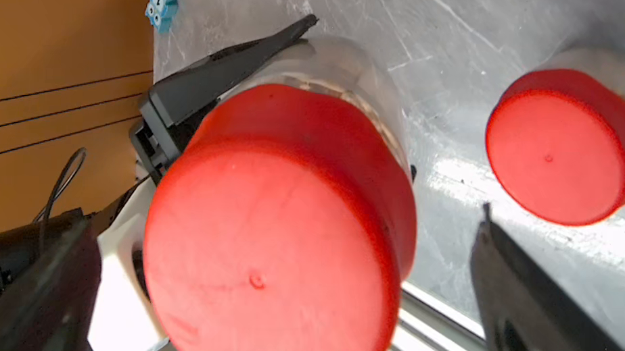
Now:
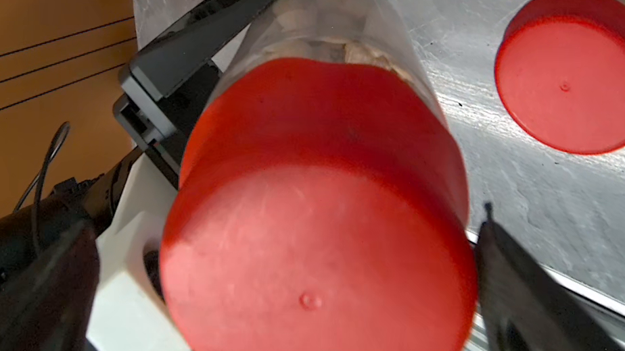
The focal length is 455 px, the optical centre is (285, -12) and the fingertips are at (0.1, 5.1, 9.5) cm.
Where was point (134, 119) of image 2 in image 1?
[146, 143]
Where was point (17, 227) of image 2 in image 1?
[30, 239]
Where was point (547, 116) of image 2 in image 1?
[532, 185]
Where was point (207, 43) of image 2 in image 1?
[217, 81]
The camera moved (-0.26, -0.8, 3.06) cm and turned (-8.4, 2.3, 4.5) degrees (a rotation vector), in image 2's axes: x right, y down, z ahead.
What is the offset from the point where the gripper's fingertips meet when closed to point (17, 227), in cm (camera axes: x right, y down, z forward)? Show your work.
In image 1: (30, 239)
Lens distortion: small
Without the rotation = (30, 239) rotated by (8.4, -2.3, -4.5) degrees = (41, 181)
Disparity in y = 181 - 227 = -46 px
Pixels from centre = 181 - (-12) = 193 px
Depth = (focal length * move down - pixels from centre * move ahead) / disparity = (455 * (-0.8) - 193 * 3.06) / (-46) = (-364 - 590.58) / (-46) = -954.58 / (-46) = 20.8 cm
Right of the camera ≈ -12.3 cm
Down from the camera ≈ 10.2 cm
Offset = (right, down, depth) - fingertips = (-12.3, 10.2, 20.8) - (0.1, 5.1, 9.5) = (-12.4, 5.1, 11.3) cm
Between the fingers? no
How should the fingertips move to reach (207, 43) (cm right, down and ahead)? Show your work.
In image 1: (217, 81)
Lens distortion: small, but non-square pixels can throw off triangulation
Depth by eye ≈ 19.1 cm
Right of the camera = (x - centre x) * depth / focal length = (207 - 285) * 19.1 / 455 = -3.3 cm
Down from the camera = (y - centre y) * depth / focal length = (43 - (-12)) * 19.1 / 455 = 2.3 cm
Offset = (right, down, depth) - fingertips = (-3.3, 2.3, 19.1) - (0.1, 5.1, 9.5) = (-3.4, -2.8, 9.6) cm
Between the fingers? no
